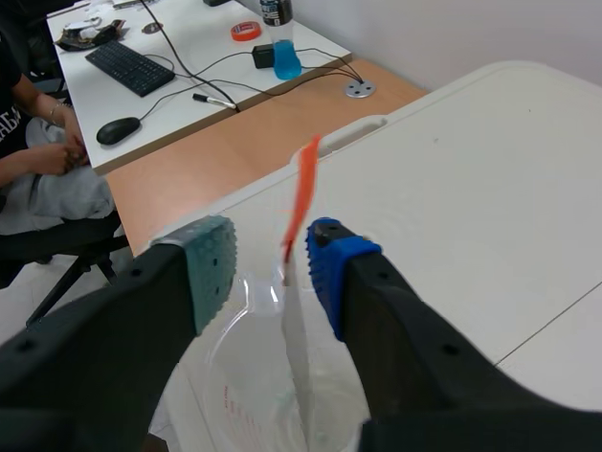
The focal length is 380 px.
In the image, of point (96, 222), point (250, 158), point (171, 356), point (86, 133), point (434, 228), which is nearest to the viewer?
point (171, 356)

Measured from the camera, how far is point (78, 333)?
6.6cm

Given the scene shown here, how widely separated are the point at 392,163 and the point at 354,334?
12.58 inches

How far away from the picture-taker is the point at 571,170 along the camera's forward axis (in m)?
0.354

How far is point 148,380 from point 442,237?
29.1 cm

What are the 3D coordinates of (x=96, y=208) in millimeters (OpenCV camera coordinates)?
(-532, -46, 974)

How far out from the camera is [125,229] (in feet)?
2.257

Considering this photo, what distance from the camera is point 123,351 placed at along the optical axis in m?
0.077

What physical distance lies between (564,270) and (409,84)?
25.80 inches

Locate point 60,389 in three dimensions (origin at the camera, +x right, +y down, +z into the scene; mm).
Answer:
(-40, 27, 62)

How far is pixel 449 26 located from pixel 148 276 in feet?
2.556

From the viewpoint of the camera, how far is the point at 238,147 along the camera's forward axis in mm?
792

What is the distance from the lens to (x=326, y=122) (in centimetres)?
80.1

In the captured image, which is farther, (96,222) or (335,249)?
(96,222)

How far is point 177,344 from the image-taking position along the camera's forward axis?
0.321ft

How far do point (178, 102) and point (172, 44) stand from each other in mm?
349

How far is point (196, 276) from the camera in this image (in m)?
0.107

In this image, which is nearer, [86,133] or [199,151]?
[199,151]

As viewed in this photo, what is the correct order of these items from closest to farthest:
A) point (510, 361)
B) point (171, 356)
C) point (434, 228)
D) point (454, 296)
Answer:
point (171, 356)
point (510, 361)
point (454, 296)
point (434, 228)

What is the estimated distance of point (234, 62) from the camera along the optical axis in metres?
1.008

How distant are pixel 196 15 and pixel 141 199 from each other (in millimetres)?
848

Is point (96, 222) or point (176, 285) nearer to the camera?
point (176, 285)

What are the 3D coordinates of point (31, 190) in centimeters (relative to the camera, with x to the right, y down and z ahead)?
(-68.0, -9.1, 94.2)
